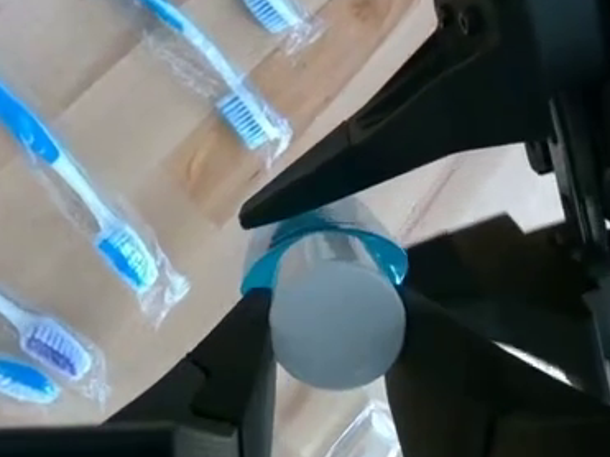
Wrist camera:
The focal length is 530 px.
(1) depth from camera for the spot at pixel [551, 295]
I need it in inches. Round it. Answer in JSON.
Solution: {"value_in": 5}
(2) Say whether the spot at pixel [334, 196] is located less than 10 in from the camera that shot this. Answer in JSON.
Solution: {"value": true}
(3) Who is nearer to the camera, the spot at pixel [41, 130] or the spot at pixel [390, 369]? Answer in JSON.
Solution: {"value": "spot at pixel [390, 369]"}
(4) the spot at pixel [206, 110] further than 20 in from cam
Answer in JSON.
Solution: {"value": false}
